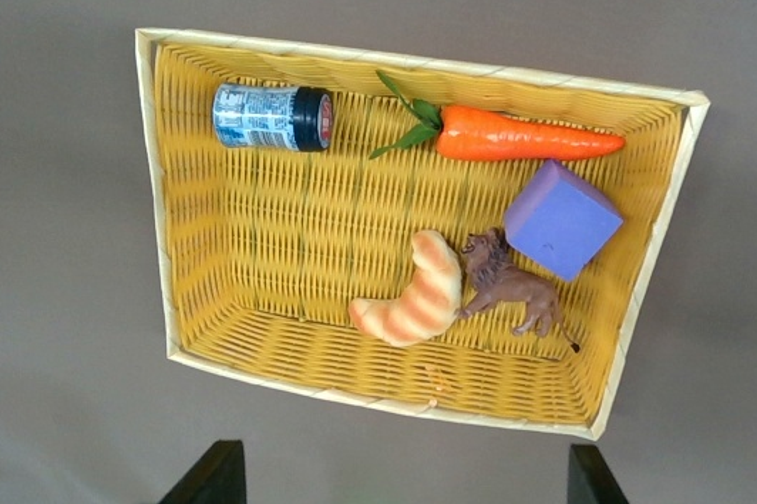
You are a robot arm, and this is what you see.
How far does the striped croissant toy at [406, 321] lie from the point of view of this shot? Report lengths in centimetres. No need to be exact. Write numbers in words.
forty-seven centimetres

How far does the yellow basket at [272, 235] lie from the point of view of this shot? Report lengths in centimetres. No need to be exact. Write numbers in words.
forty-nine centimetres

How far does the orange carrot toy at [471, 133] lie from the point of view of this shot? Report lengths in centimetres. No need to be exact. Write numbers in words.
forty-one centimetres

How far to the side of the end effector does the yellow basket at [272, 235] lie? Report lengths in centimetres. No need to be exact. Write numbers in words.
fourteen centimetres to the left

